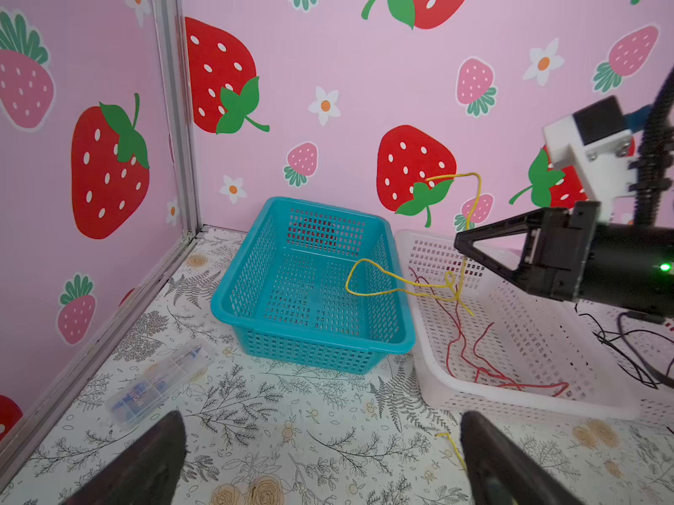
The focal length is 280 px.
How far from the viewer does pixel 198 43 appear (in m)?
0.517

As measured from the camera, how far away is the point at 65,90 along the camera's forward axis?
32.8 centimetres

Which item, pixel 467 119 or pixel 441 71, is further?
pixel 467 119

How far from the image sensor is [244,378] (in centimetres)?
38.3

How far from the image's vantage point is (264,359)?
1.347 feet

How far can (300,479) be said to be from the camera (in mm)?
303

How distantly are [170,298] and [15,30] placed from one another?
0.341 metres

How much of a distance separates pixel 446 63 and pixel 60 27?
0.557m

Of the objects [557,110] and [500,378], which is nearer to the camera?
[500,378]

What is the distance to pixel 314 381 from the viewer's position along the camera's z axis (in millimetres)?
399

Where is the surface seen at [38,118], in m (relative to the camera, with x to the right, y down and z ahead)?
(-0.326, -0.137, 0.300)

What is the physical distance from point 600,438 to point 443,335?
0.244m

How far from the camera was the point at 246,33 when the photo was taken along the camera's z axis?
1.679 ft

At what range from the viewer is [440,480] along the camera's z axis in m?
0.331

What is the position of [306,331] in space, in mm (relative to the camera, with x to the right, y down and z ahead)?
(-39, 90, 334)

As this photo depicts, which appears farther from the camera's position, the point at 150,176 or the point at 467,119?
the point at 467,119

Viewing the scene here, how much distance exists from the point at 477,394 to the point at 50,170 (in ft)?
1.791
